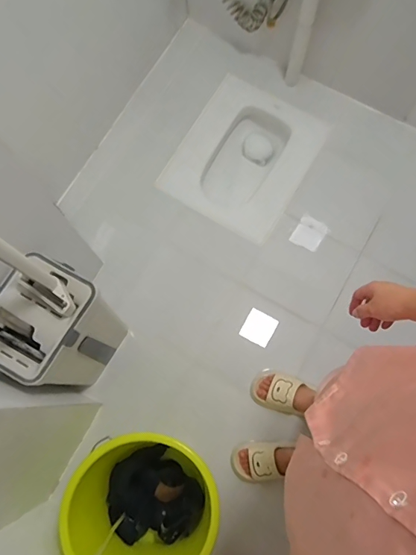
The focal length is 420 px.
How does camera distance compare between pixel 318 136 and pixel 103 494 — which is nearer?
pixel 103 494

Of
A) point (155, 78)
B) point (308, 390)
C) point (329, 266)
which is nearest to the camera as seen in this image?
point (308, 390)

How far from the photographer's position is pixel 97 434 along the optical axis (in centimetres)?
115.5

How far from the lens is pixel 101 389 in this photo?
1191mm

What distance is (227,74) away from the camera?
150.7 cm

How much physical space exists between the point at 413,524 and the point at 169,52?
1.566m

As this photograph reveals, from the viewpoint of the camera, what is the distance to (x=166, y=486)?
0.994 metres

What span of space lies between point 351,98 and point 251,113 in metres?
0.348

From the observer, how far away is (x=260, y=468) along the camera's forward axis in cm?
105.6

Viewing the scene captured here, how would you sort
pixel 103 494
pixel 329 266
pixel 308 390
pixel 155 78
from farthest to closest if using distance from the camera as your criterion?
pixel 155 78
pixel 329 266
pixel 308 390
pixel 103 494

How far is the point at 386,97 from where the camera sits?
142.4cm

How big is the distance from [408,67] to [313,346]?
3.261 ft

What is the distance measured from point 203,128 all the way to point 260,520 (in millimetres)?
1224

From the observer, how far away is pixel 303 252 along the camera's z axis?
1.357 metres

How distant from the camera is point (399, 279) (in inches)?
51.04

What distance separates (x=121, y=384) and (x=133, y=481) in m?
0.277

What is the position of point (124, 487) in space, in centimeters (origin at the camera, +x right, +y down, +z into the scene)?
(-20.3, 51.8, 101.5)

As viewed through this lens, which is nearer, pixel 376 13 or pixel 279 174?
pixel 376 13

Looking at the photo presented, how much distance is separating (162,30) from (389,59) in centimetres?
78.1

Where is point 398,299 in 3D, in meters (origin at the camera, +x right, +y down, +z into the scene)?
(0.241, 0.028, 0.515)

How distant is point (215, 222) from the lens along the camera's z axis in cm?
137.1

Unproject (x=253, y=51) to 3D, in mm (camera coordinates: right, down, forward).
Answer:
(161, -769, 1478)

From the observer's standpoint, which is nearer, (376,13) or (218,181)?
(376,13)
